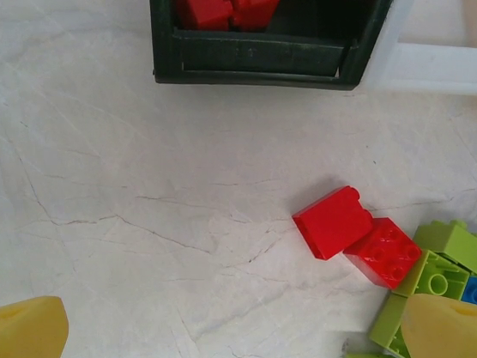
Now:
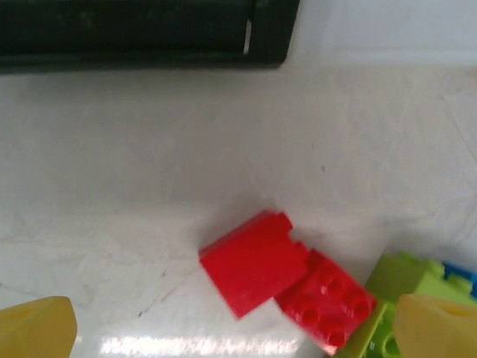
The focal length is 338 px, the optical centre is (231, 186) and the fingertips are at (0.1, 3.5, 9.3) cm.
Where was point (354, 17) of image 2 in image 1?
[403, 59]
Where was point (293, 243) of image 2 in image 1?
[362, 208]
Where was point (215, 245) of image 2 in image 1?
[306, 208]
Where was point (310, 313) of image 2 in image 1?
[377, 255]
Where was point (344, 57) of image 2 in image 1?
[394, 84]
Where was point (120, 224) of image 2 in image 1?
[238, 193]
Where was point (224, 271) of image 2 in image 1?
[316, 224]
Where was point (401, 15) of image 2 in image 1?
[430, 59]
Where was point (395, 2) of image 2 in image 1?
[427, 52]
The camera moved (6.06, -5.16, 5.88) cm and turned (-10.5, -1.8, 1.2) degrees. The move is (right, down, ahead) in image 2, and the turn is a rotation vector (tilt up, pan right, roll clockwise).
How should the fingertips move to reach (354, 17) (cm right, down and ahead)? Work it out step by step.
In image 1: (403, 59)
Lens distortion: small
Without the rotation = (403, 59) rotated by (10.5, 1.8, -1.2) degrees = (430, -25)
Disparity in x = 430 − 354 = 76 px
Pixels from centre = 430 − 231 = 199 px
Depth = (focal length × move right − pixels from centre × move ahead) / disparity = (338 × 6.06 − 199 × 5.88) / 76 = (2048.28 − 1170.12) / 76 = 878.16 / 76 = 11.6 cm
Right of the camera = (x − centre x) × depth / focal length = (354 − 231) × 11.6 / 338 = 4.2 cm
Down from the camera = (y − centre y) × depth / focal length = (17 − 186) × 11.6 / 338 = -5.8 cm
From the fingertips = (right, down, depth) − fingertips = (4.2, -5.8, 11.6) − (0.1, 3.5, 9.3) = (4.1, -9.3, 2.3) cm
If I closed now, would that point be between the fingertips? no
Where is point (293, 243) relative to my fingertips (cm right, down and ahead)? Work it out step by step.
In image 1: (362, 208)
Lens distortion: small
Without the rotation = (362, 208) rotated by (10.5, 1.8, -1.2) degrees = (375, 143)
Disparity in y = 143 − 243 = -100 px
Pixels from centre = 143 − 186 = -43 px
Depth = (focal length × move down − pixels from centre × move ahead) / disparity = (338 × (-5.16) − (-43) × 5.88) / (-100) = (-1744.08 − (-252.84)) / (-100) = -1491.24 / (-100) = 14.9 cm
Right of the camera = (x − centre x) × depth / focal length = (293 − 231) × 14.9 / 338 = 2.7 cm
Down from the camera = (y − centre y) × depth / focal length = (243 − 186) × 14.9 / 338 = 2.5 cm
From the fingertips = (right, down, depth) − fingertips = (2.7, 2.5, 14.9) − (0.1, 3.5, 9.3) = (2.6, -1.0, 5.6) cm
If I closed now, would that point be between the fingertips? no
